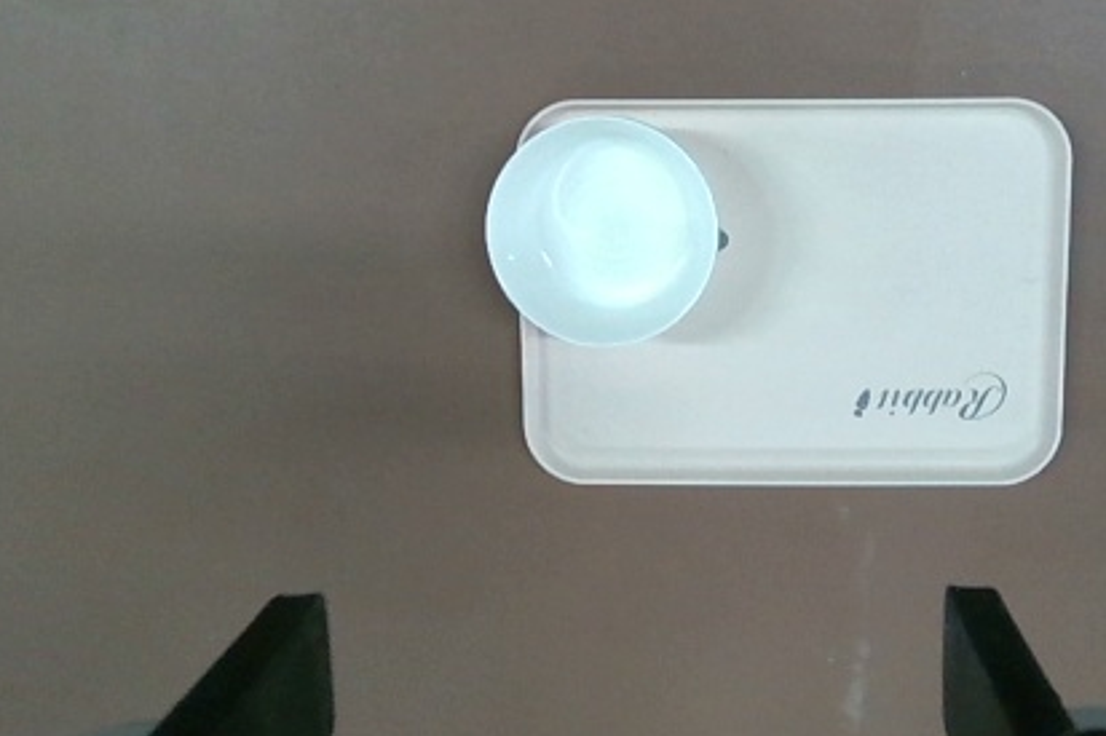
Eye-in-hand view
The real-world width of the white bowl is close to 12.0 centimetres.
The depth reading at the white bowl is 57.1 centimetres.
